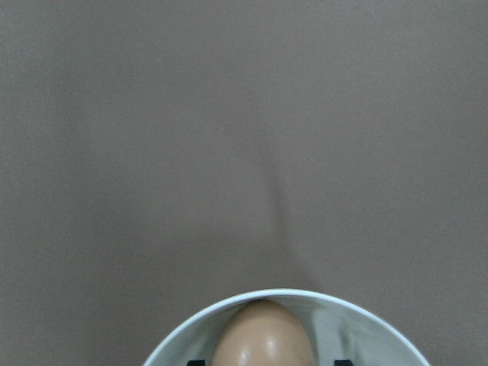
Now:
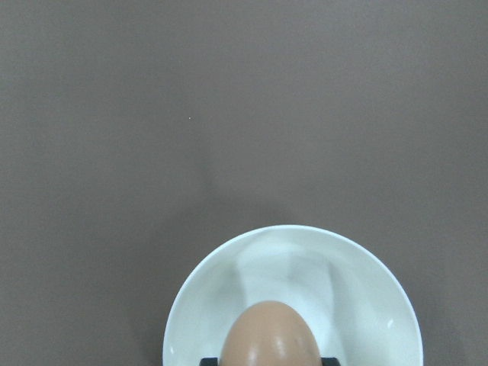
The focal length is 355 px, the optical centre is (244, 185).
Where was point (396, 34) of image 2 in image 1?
[432, 24]
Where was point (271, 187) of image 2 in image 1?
[268, 222]
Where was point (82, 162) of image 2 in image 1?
[36, 187]
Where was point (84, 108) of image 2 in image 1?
[38, 121]
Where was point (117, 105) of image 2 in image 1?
[79, 117]
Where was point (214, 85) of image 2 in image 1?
[198, 90]
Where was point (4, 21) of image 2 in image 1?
out of view
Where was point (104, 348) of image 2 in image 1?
out of view
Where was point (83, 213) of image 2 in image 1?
[36, 252]
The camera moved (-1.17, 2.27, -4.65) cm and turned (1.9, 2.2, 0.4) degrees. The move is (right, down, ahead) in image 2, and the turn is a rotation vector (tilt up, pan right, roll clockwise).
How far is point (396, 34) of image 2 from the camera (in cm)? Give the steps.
Match in image 1: (432, 24)
Lens distortion: small
Corrected for the turn = (432, 24) rotated by (-1.9, -2.2, -0.4) degrees = (411, 40)
Disparity in x = 411 - 396 = 15 px
Pixels from centre = 411 - 244 = 167 px
Depth = (focal length * move right - pixels from centre * move ahead) / disparity = (355 * (-1.17) - 167 * (-4.65)) / 15 = (-415.35 - (-776.55)) / 15 = 361.2 / 15 = 24.1 cm
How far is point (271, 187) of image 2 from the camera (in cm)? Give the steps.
Match in image 1: (268, 222)
Lens distortion: small
Corrected for the turn = (268, 222) rotated by (-1.9, -2.2, -0.4) degrees = (255, 234)
Disparity in y = 234 - 187 = 47 px
Pixels from centre = 234 - 185 = 49 px
Depth = (focal length * move down - pixels from centre * move ahead) / disparity = (355 * 2.27 - 49 * (-4.65)) / 47 = (805.85 - (-227.85)) / 47 = 1033.7 / 47 = 22.0 cm
